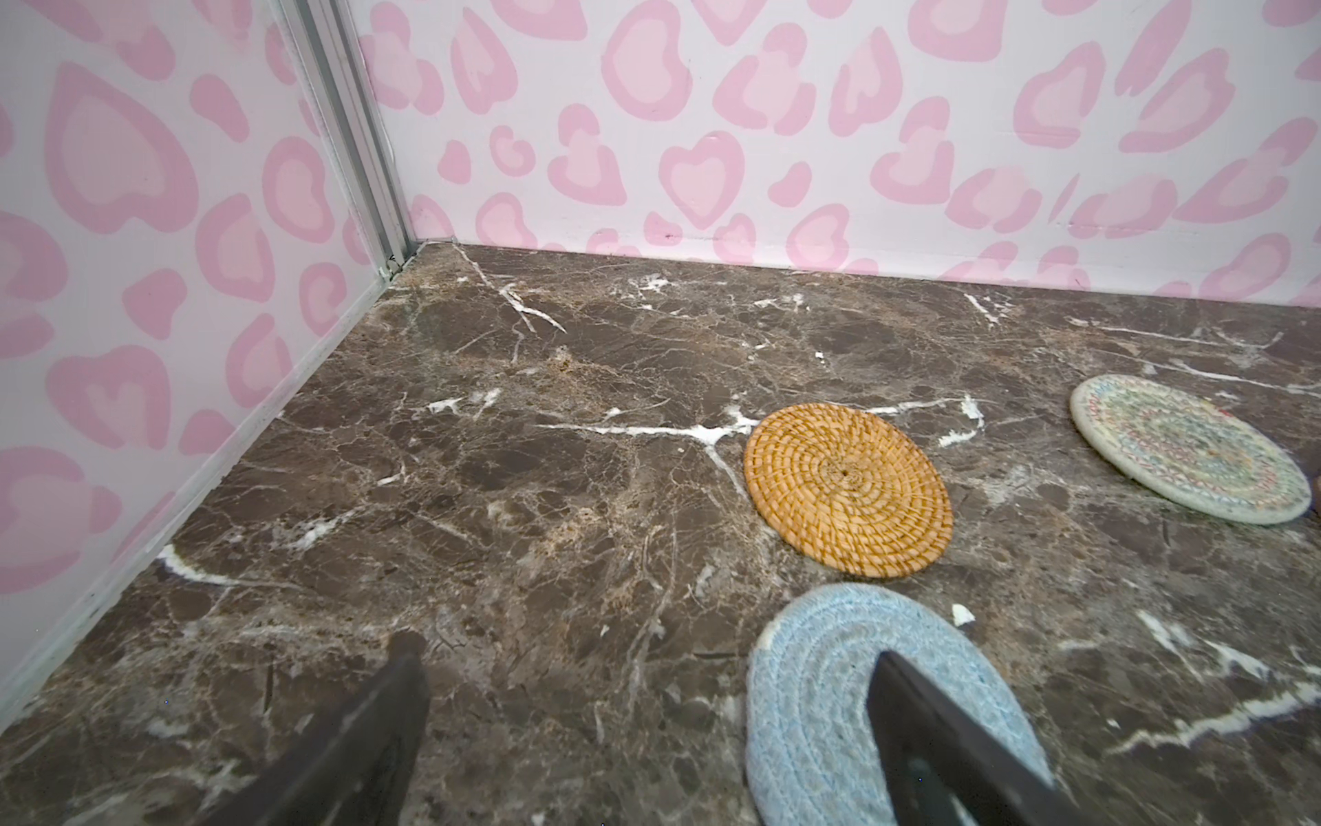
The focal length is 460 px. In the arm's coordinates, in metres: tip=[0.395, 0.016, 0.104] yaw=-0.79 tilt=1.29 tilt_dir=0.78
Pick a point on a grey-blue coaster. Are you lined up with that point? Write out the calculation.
Grey-blue coaster: at (814, 761)
Going straight down, the gripper lands at: (630, 789)
Error right in the picture ≈ 0.065 m
Error up in the picture ≈ 0.006 m
Picture right, in the arm's axes = (cos(yaw), sin(yaw)) = (cos(-0.79), sin(-0.79)) = (0.704, -0.710)
Picture up, in the arm's axes = (-sin(yaw), cos(yaw)) = (0.710, 0.704)
Move = error right × picture right + error up × picture up = 0.065 × (0.704, -0.710) + 0.006 × (0.710, 0.704) = (0.050, -0.042) m
Target = tip + move = (0.395, 0.016) + (0.050, -0.042) = (0.445, -0.026) m
Length of the move = √(0.050² + (-0.042)²) = 0.065 m
Lined up (within 0.02 m)? 0.065 ≥ 0.02, so no
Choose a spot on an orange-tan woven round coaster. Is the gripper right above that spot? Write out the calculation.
Orange-tan woven round coaster: at (846, 486)
Going straight down, the gripper lands at: (630, 789)
Error right in the picture ≈ 0.112 m
Error up in the picture ≈ 0.119 m
Picture right, in the arm's axes = (cos(yaw), sin(yaw)) = (cos(-0.79), sin(-0.79)) = (0.704, -0.710)
Picture up, in the arm's axes = (-sin(yaw), cos(yaw)) = (0.710, 0.704)
Move = error right × picture right + error up × picture up = 0.112 × (0.704, -0.710) + 0.119 × (0.710, 0.704) = (0.163, 0.004) m
Target = tip + move = (0.395, 0.016) + (0.163, 0.004) = (0.558, 0.020) m
Length of the move = √(0.163² + 0.004²) = 0.163 m
Lined up (within 0.02 m)? 0.163 ≥ 0.02, so no
